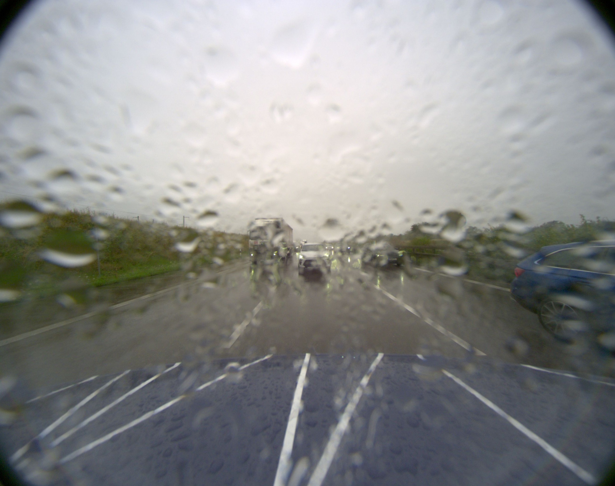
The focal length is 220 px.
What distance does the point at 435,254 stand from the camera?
14.8 metres

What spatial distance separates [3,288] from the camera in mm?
8433

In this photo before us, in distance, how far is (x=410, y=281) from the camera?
8906 mm

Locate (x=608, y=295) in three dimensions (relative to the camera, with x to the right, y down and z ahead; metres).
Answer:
(3.69, 0.61, 2.66)

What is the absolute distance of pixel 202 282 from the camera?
9.94m

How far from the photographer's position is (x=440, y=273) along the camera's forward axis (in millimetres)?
11075

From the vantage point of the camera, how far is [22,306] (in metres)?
6.69

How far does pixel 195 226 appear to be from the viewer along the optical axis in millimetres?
32244

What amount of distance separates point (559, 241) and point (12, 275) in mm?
19946

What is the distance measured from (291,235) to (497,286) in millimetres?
26249

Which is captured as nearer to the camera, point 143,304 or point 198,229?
point 143,304

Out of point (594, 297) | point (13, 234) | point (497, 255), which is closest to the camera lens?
point (594, 297)

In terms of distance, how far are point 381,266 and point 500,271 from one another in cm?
939

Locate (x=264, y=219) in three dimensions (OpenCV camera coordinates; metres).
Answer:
(-4.19, -2.45, 20.29)

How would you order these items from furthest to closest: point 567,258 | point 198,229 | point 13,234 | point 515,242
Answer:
point 198,229 → point 13,234 → point 515,242 → point 567,258

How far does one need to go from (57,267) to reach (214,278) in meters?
8.00

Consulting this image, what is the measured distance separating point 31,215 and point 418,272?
23.0 metres

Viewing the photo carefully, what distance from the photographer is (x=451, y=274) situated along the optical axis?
1029cm

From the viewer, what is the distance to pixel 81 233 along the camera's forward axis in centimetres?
1431

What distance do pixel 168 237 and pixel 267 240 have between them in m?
13.4

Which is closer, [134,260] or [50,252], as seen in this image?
[50,252]

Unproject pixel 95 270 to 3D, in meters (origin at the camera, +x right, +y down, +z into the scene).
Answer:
(-12.25, 1.43, 12.41)

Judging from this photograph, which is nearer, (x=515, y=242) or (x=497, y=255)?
(x=515, y=242)
